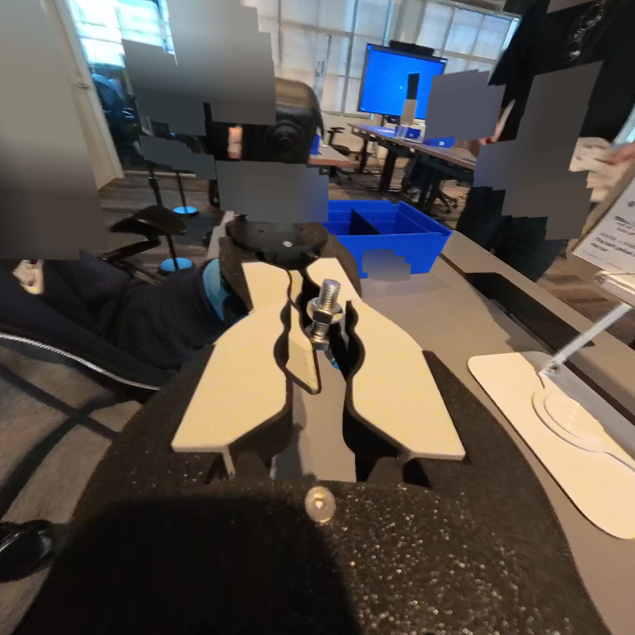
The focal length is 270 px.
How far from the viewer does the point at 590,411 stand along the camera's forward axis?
0.357 metres

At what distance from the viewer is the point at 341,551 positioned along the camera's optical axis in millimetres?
44

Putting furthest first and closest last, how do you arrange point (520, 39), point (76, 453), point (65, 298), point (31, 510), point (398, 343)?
point (520, 39) → point (65, 298) → point (76, 453) → point (31, 510) → point (398, 343)

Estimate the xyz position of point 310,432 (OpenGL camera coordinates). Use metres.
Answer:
(-0.008, -0.131, -0.303)

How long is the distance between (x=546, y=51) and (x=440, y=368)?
49.61 inches

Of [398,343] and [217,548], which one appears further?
[398,343]

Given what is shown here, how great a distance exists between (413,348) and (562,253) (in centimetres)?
370.6

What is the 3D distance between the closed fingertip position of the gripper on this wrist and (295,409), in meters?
0.217

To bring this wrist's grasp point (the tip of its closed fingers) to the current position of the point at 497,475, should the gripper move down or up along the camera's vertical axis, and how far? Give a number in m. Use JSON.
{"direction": "down", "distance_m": 0.043}

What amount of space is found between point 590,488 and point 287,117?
0.443m

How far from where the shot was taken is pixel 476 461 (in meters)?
0.062

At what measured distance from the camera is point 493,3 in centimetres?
460.5

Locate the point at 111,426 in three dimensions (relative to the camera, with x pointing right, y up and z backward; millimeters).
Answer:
(-197, -105, -255)

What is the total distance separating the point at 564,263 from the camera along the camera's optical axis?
2.696 m

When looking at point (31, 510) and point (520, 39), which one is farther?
point (520, 39)

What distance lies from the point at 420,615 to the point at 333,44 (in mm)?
7007

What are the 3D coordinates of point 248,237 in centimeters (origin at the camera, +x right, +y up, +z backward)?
(-4.8, 5.5, -18.4)

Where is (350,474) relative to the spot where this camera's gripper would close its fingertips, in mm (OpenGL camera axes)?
(33, -169, -129)

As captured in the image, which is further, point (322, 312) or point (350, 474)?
point (350, 474)

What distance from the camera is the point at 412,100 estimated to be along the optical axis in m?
2.972

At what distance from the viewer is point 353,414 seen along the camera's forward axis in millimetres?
72

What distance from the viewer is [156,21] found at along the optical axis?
3.757 metres

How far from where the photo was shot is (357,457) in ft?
0.939

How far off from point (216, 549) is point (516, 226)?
1.256 metres

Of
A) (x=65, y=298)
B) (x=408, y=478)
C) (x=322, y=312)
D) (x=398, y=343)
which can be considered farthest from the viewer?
(x=65, y=298)

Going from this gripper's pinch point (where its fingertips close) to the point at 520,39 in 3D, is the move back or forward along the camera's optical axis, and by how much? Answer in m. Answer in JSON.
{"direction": "forward", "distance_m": 0.710}

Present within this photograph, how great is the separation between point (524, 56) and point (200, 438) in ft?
4.436
